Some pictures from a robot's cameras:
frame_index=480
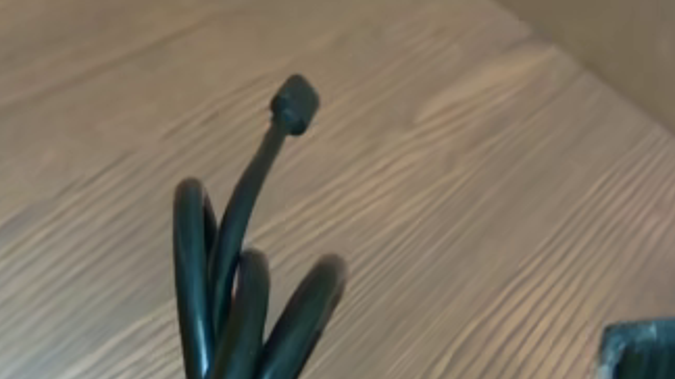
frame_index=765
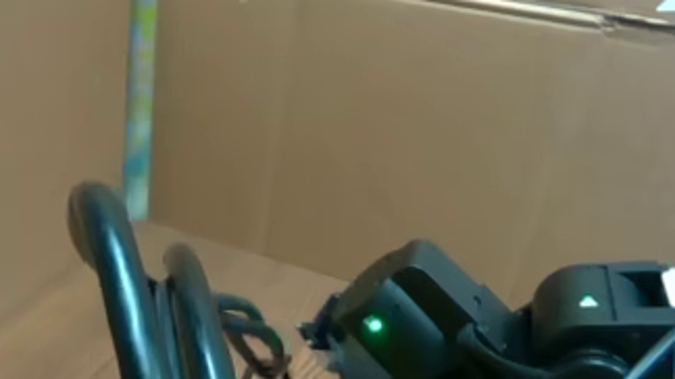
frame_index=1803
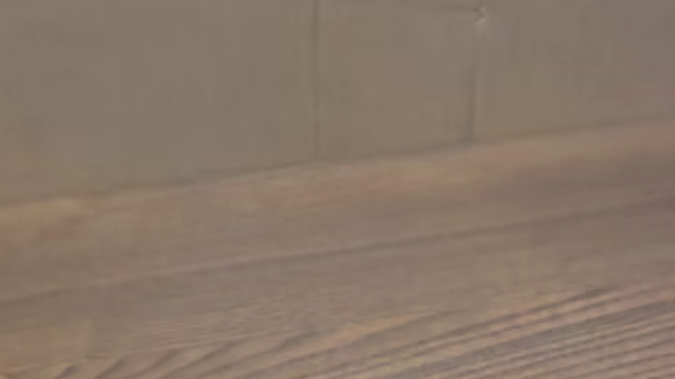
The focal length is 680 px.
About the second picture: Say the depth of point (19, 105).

79.3 centimetres

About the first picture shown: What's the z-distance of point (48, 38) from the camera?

58.2 centimetres

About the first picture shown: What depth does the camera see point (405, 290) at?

54.8 centimetres

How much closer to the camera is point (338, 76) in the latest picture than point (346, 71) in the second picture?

33.5 centimetres

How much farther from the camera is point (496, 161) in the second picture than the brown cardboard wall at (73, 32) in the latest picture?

39.2 centimetres

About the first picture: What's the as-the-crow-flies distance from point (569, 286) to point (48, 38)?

50.3 centimetres

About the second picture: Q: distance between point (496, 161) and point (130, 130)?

55.3 centimetres

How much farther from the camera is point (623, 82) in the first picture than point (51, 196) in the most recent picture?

22.3 centimetres

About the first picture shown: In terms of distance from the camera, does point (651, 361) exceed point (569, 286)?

No

